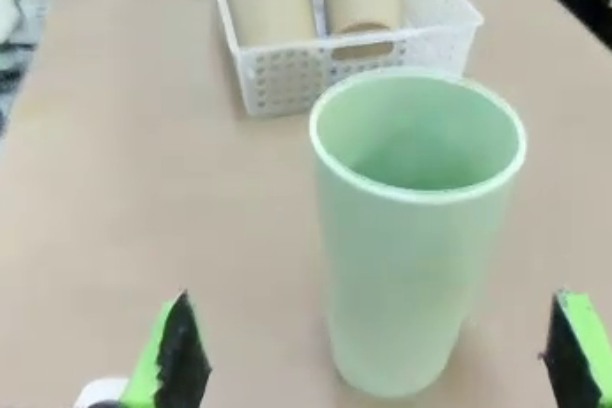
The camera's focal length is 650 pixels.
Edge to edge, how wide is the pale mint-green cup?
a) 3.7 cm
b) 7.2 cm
b) 7.2 cm
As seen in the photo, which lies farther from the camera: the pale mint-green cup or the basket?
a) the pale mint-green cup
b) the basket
b) the basket
